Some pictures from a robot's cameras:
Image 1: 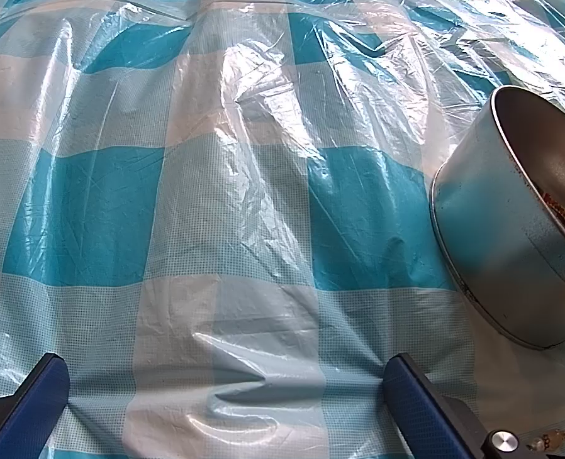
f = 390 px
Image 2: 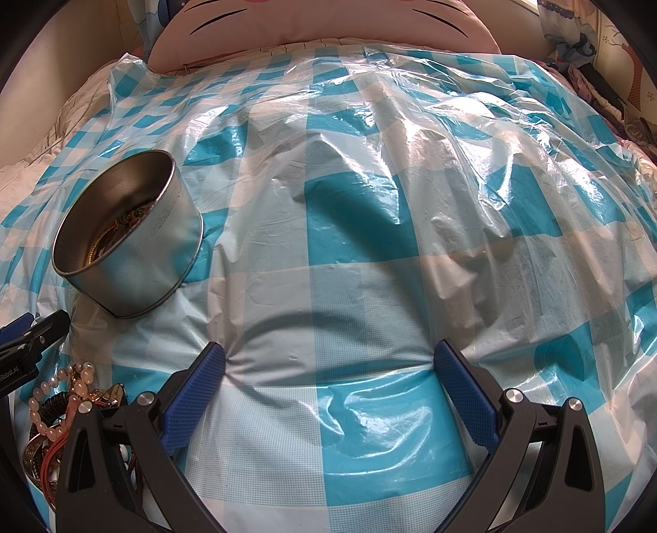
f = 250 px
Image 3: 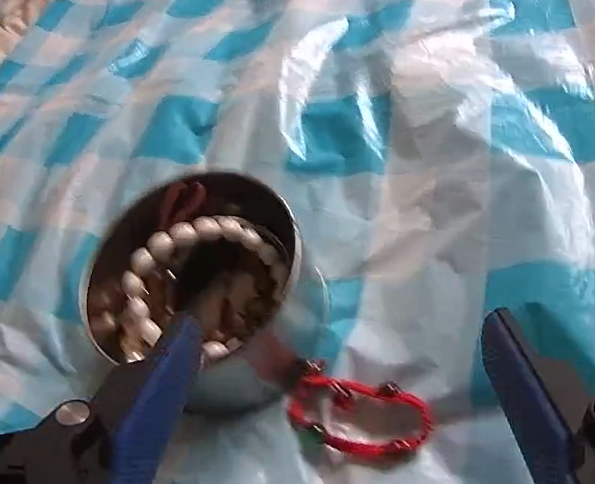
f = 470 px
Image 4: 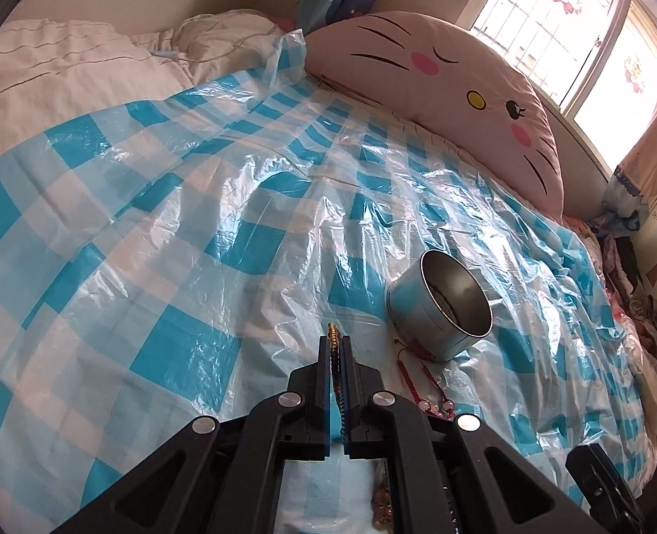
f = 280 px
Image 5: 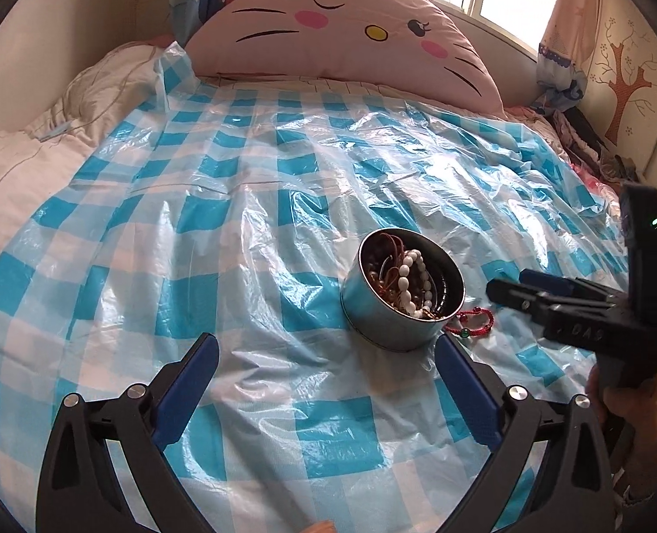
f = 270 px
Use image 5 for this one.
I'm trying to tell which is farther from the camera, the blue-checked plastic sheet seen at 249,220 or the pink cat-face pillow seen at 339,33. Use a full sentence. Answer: For the blue-checked plastic sheet seen at 249,220 versus the pink cat-face pillow seen at 339,33, the deeper object is the pink cat-face pillow.
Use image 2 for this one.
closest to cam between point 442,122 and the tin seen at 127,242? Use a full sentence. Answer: Depth-wise, of point 442,122 and the tin seen at 127,242, the nearer is the tin seen at 127,242.
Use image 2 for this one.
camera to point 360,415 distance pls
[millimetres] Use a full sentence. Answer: The scene depth at point 360,415 is 85mm.
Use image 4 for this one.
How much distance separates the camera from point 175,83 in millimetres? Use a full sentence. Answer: The z-distance from the camera to point 175,83 is 321mm.
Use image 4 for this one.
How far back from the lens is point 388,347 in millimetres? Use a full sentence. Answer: Point 388,347 is at a depth of 214mm.
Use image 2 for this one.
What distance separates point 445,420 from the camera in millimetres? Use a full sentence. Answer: The estimated depth of point 445,420 from the camera is 81mm.
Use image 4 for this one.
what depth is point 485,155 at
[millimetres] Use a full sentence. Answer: Relative to the camera, point 485,155 sits at a depth of 749mm.
